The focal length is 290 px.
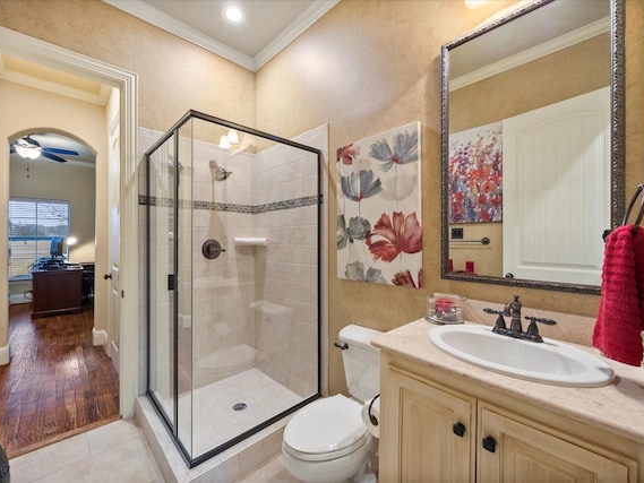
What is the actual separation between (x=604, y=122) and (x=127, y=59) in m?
2.67

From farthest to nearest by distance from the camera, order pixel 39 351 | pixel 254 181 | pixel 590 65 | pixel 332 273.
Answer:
pixel 39 351
pixel 254 181
pixel 332 273
pixel 590 65

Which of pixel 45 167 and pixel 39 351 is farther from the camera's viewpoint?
pixel 45 167

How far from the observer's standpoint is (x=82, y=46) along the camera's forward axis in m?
1.79

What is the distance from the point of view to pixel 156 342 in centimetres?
197

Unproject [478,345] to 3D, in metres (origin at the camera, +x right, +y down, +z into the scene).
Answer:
(0.63, 0.42, 1.21)

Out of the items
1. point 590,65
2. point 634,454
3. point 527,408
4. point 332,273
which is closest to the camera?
point 634,454

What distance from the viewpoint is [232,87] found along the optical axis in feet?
8.27

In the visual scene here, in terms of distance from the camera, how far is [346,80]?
192cm

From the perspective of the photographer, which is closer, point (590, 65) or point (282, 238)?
point (590, 65)

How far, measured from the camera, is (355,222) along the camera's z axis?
182 cm

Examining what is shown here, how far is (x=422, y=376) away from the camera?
1.00 meters

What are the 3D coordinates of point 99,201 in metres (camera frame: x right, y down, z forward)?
(-2.68, -0.47, 3.33)

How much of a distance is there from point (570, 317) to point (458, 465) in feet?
2.26

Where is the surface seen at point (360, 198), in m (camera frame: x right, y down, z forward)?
(0.23, -0.27, 1.79)

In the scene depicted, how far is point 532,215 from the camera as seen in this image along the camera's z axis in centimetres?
125

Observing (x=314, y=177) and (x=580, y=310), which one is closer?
(x=580, y=310)

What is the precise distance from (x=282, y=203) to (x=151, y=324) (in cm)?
132

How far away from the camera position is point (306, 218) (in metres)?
2.14

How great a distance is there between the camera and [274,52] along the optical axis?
8.01 ft

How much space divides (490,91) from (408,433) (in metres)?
1.49

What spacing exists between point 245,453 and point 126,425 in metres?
0.96

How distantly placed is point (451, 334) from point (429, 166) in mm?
829
